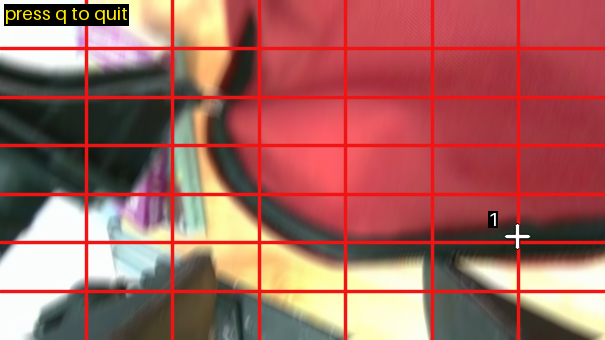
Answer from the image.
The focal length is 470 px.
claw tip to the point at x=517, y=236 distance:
0.097 m.
